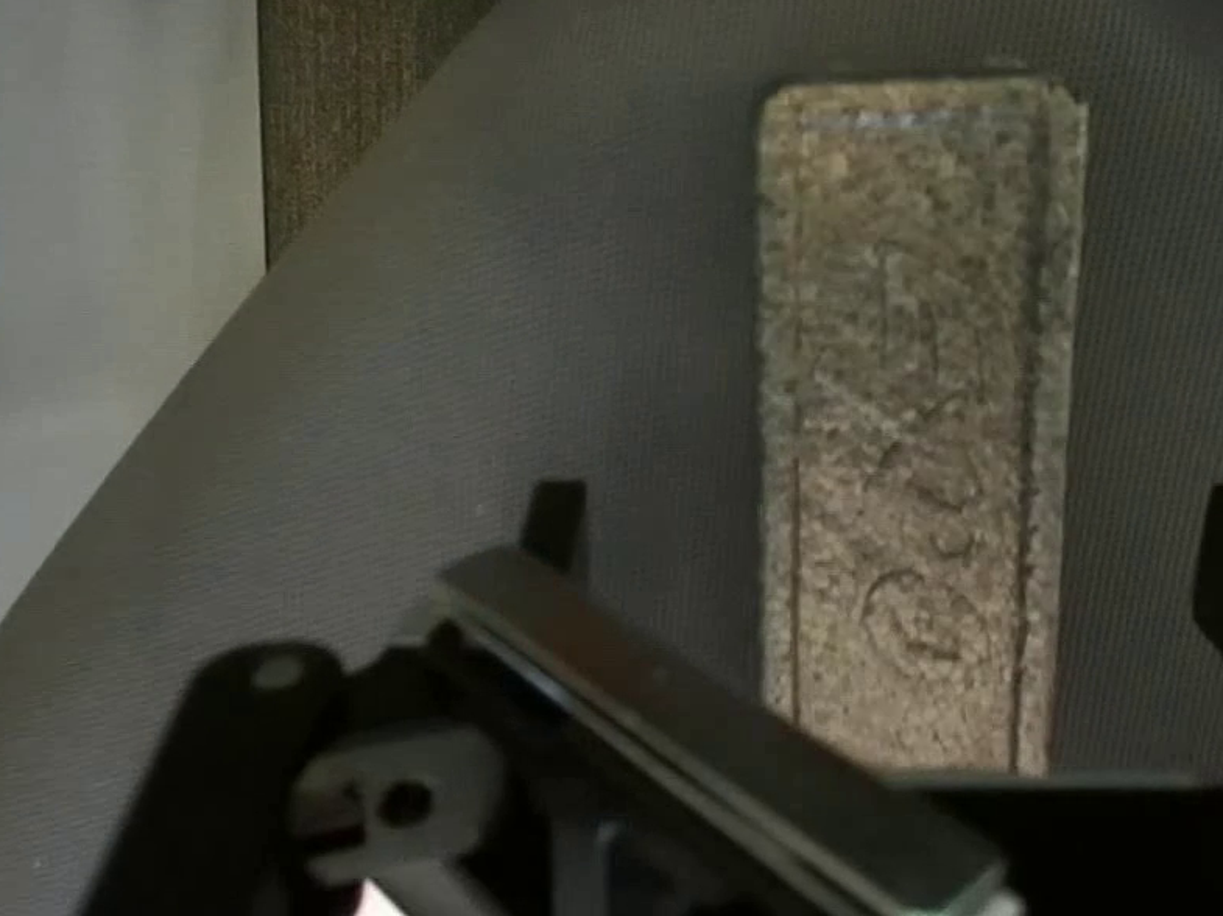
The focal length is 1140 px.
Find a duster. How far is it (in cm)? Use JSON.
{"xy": [921, 388], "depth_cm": 21.9}
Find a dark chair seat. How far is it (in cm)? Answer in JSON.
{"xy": [555, 307], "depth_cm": 22.0}
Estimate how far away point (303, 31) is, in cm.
95.7
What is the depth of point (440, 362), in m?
0.22
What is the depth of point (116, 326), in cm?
71.5
